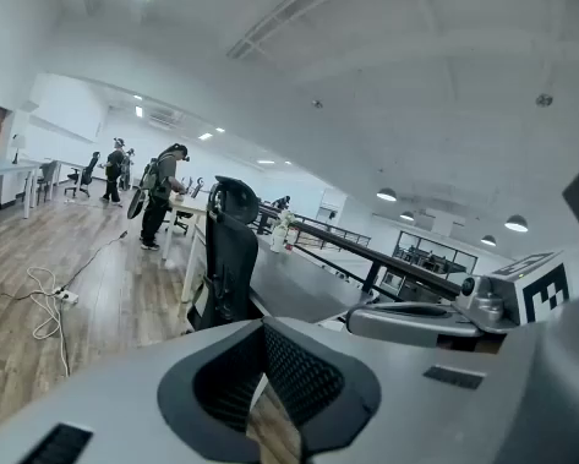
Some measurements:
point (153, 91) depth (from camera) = 1.82 metres.
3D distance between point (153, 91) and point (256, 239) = 3.01 metres.
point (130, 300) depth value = 1.14 metres.
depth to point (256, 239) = 0.61 metres.
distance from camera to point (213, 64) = 2.12 metres.
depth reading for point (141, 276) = 1.49 metres.
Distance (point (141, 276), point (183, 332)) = 0.84 metres.
